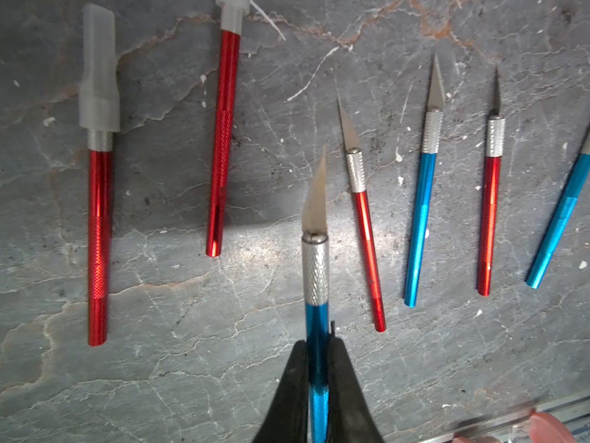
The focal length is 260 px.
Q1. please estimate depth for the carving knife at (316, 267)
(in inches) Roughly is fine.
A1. 3in

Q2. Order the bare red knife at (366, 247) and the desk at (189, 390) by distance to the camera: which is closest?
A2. the bare red knife

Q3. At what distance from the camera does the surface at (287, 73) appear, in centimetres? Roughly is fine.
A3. 12cm

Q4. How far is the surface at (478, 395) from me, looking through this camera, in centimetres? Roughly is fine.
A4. 22cm

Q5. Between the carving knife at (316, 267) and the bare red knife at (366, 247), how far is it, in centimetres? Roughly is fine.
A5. 8cm

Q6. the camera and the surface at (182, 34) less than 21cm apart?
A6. yes

